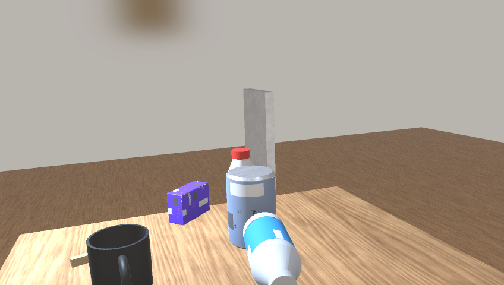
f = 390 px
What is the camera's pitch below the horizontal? 11 deg
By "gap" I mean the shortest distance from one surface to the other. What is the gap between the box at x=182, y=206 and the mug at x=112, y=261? 15.2 cm
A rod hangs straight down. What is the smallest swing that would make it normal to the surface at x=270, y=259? 40 deg
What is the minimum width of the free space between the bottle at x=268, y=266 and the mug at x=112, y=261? 12.0 cm
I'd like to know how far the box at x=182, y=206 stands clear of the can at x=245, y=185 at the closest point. 9.7 cm
